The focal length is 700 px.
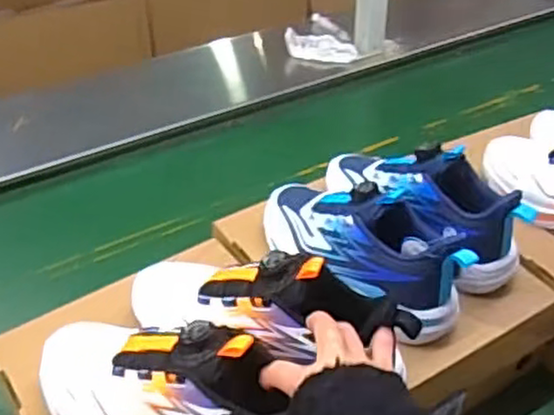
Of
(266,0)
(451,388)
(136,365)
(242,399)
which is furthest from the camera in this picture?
(266,0)

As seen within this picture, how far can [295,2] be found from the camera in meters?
2.103

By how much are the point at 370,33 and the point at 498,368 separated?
73.3 centimetres

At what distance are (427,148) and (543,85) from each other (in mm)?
681

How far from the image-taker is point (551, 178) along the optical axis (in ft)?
2.481

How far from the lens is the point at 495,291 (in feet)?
2.278

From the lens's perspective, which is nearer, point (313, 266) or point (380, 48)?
point (313, 266)

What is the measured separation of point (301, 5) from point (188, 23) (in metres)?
0.357

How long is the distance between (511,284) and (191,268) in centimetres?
32.1

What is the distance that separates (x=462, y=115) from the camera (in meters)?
1.199

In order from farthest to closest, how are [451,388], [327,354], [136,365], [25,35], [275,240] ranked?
[25,35], [275,240], [451,388], [136,365], [327,354]

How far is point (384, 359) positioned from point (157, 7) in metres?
1.641

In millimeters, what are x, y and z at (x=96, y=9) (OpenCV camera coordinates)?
(-487, -536, 1893)

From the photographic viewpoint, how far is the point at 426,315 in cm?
62.7

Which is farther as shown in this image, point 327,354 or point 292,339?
point 292,339

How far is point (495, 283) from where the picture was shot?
69.2 centimetres

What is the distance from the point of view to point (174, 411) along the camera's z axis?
0.501 metres

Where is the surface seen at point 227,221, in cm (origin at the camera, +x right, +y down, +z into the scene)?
(-5.5, 1.5, 77.6)

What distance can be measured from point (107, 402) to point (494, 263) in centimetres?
38.5

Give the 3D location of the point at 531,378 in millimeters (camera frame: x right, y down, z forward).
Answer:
(272, 183, 735)

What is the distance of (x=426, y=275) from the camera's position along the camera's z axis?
62.1 centimetres

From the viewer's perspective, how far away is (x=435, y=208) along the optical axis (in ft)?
2.223

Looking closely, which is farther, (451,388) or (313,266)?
(451,388)
